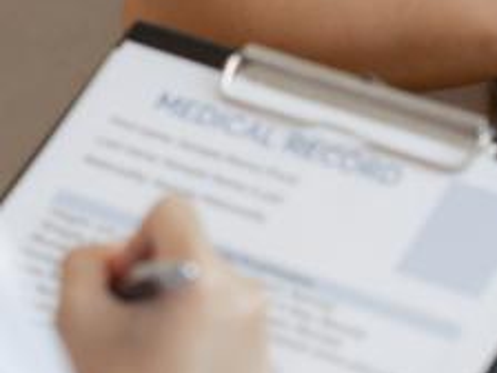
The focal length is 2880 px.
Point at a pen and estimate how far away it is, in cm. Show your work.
Position in the image: (156, 278)
Endpoints: (112, 289), (198, 267)
Size in the image = sqrt((198 - 112)^2 + (289 - 267)^2) = 89 px
True size: about 3.4 cm
Depth = focal length * true size / size in the image = 2880 * 3.4 / 89 = 110.0 cm
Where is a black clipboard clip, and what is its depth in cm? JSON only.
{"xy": [356, 109], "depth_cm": 119.3}
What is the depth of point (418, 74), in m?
1.549
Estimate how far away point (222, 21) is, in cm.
154.2
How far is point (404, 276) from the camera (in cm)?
115.6
